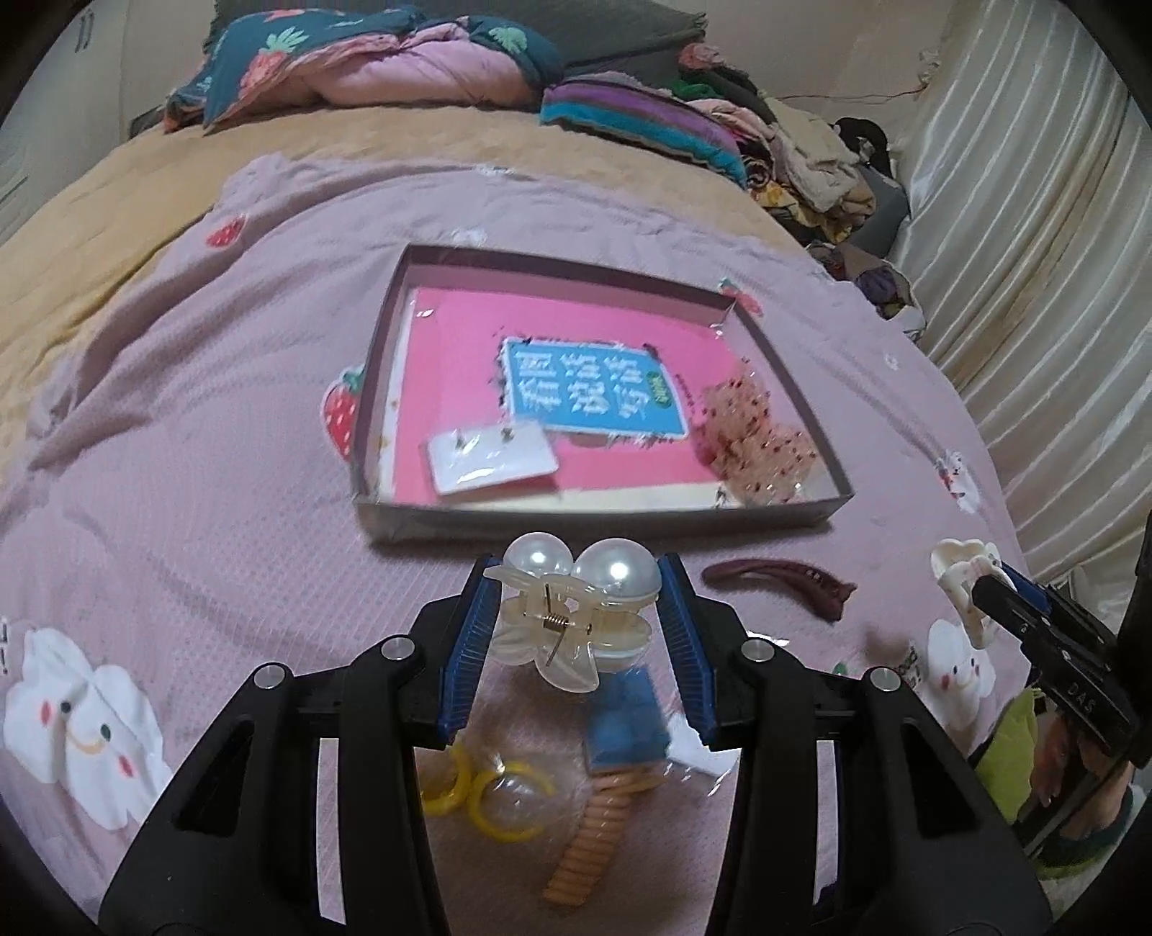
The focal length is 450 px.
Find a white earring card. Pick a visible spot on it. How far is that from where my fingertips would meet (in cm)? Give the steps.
Where the fingertips would meet: at (574, 575), depth: about 13.1 cm
White earring card: at (490, 458), depth: about 23.0 cm
Forward = object depth - fingertip depth = 23.0 - 13.1 = 9.9 cm
Right of the fingertips: about -4.4 cm
Down from the fingertips: about -3.5 cm
Total distance = sqrt(forward^2 + right^2 + down^2) = sqrt(9.9^2 + (-4.4)^2 + (-3.5)^2) = 11.4 cm
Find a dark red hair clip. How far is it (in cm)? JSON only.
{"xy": [785, 575], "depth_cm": 23.4}
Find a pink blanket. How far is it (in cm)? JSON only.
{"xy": [217, 469], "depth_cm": 18.4}
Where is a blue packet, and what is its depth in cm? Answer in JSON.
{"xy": [627, 721], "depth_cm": 15.5}
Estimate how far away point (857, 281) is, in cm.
129.6
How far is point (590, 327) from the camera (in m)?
0.345
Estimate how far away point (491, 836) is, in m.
0.129
